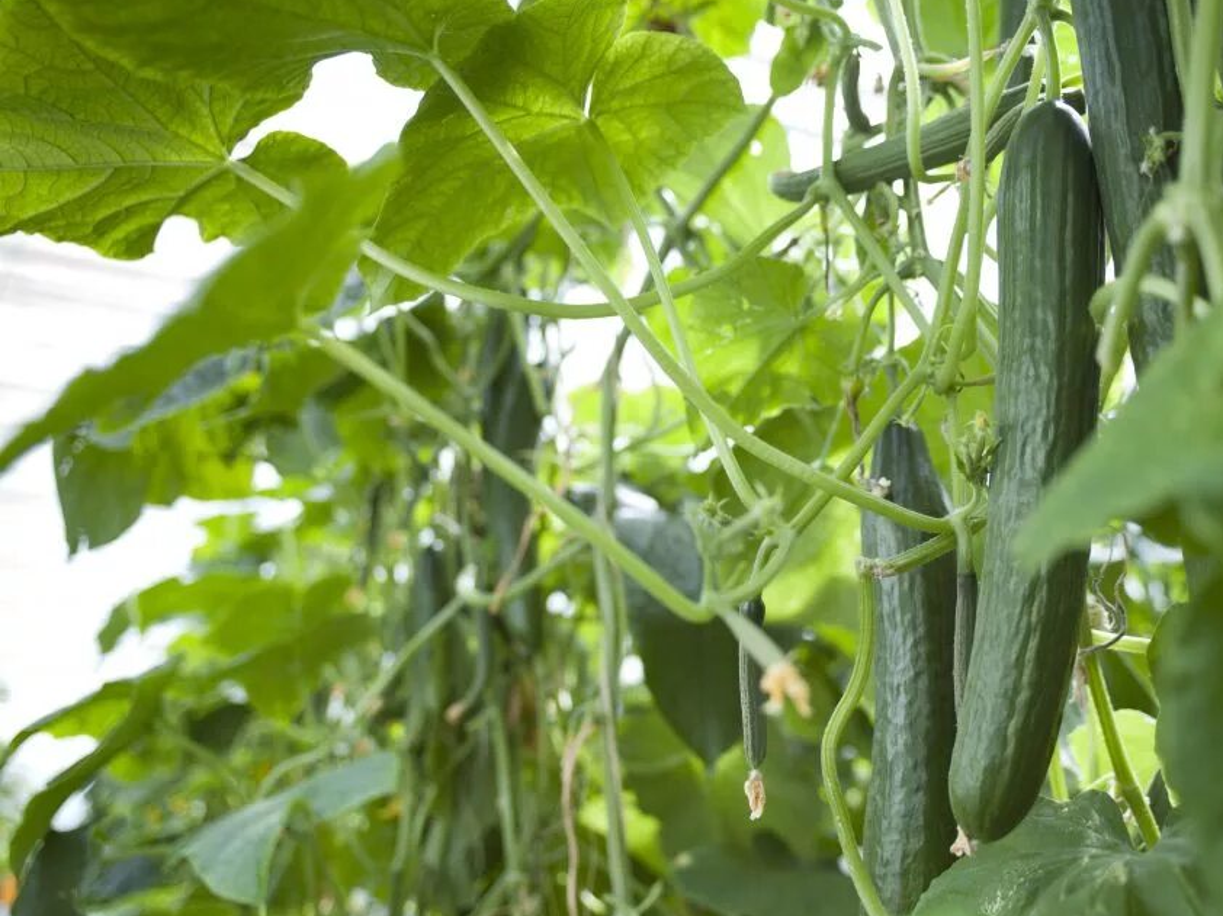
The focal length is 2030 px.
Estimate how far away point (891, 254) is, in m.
1.014
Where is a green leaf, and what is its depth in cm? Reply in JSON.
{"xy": [554, 124], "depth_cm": 101.3}
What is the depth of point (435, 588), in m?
1.474
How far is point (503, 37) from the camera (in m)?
0.949
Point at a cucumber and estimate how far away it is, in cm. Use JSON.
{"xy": [1023, 472], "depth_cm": 78.4}
